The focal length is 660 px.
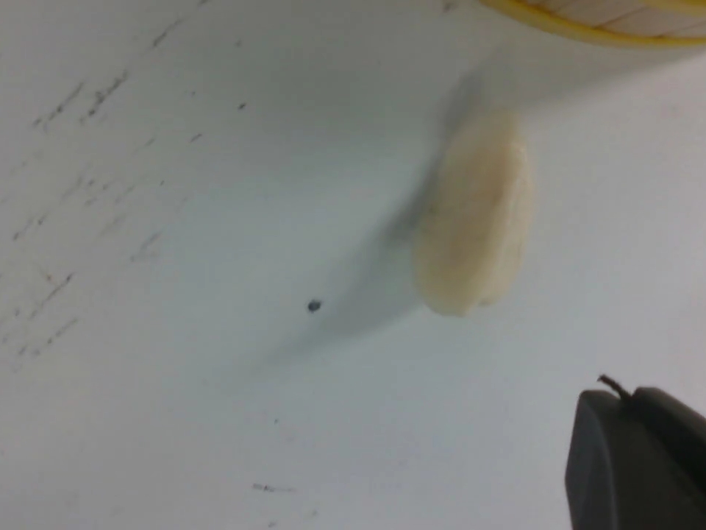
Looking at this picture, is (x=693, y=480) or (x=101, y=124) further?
(x=101, y=124)

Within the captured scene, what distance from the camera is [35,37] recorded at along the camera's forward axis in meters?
0.196

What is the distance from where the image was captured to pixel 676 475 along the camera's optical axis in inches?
3.52

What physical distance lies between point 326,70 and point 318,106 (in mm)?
11

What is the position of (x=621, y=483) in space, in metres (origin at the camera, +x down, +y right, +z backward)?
(0.029, 0.036, -0.088)

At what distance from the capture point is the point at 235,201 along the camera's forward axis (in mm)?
207

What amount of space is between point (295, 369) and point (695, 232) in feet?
0.452

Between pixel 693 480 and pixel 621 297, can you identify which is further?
pixel 621 297

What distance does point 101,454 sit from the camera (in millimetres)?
218

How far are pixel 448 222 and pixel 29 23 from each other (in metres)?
0.136

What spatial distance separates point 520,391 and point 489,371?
1.3cm

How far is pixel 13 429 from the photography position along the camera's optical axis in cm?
21.5

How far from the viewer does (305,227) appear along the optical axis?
0.209 meters

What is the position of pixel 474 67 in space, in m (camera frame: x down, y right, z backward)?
(-0.061, 0.037, -0.204)

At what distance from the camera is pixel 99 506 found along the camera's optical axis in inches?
8.68

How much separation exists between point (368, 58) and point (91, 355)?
0.126 meters

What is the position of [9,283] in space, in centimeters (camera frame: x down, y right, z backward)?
(0.6, -10.5, -20.7)

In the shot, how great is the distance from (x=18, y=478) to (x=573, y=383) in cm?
18.5

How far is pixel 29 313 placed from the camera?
0.209 m

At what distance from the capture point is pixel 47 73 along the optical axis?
0.649 feet
